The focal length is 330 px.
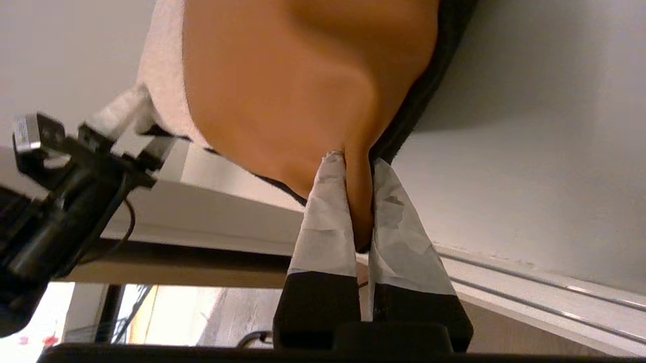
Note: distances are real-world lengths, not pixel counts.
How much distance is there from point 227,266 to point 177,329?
4.942ft

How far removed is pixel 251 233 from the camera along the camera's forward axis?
0.731 metres

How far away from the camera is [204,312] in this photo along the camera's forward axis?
1751mm

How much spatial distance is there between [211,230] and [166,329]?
6.297 ft

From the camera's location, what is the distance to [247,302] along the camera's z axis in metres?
1.400

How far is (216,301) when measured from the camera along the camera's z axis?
1.657 m

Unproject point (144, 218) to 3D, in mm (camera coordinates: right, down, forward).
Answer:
(-329, 64, 592)

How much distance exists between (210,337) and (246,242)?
3.759ft

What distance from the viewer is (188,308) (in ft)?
6.429

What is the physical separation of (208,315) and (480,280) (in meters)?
1.494

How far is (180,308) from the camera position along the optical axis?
207.2cm

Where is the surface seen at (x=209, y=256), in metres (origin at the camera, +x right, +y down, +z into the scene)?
(-0.294, 0.189, 0.834)

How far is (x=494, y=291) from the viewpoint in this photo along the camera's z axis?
0.585 meters

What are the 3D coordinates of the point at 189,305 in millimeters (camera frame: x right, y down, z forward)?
(-816, 742, 1955)

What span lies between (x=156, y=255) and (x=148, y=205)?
20.7 centimetres

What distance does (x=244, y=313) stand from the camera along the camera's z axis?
4.572 ft

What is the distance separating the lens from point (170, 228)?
62.3 cm
